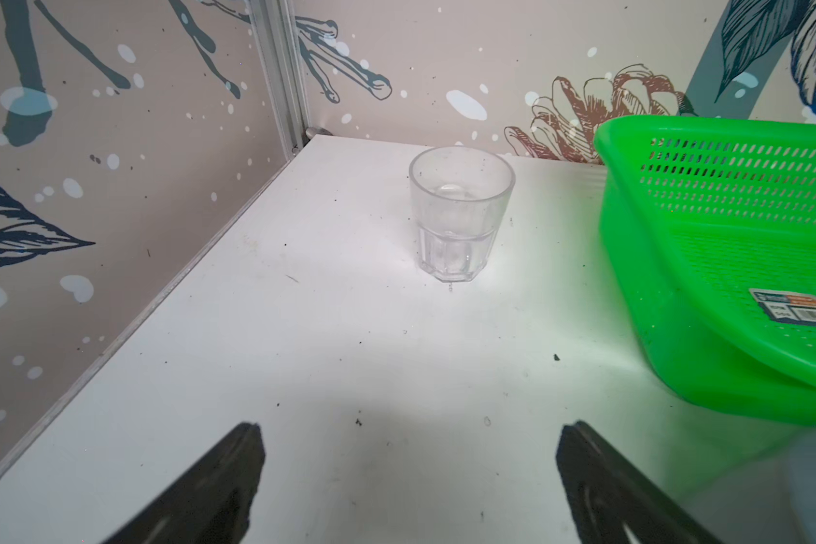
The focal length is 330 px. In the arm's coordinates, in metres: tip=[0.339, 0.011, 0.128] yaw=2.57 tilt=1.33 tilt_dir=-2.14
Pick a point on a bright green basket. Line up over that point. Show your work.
Bright green basket: pixel (738, 207)
Spot straight below the gripper: (407, 529)
Error right in the picture ≈ 0.325 m
Error up in the picture ≈ 0.232 m
Picture right, in the arm's axes = (cos(yaw), sin(yaw)) = (cos(2.57), sin(2.57)) = (-0.841, 0.541)
Picture up, in the arm's axes = (-sin(yaw), cos(yaw)) = (-0.541, -0.841)
Move = error right × picture right + error up × picture up = 0.325 × (-0.841, 0.541) + 0.232 × (-0.541, -0.841) = (-0.399, -0.019) m
Target = tip + move = (0.339, 0.011) + (-0.399, -0.019) = (-0.060, -0.008) m
Distance to move = √((-0.399)² + (-0.019)²) = 0.399 m
Lined up before the move (within 0.02 m)? 0.399 ≥ 0.02, so no
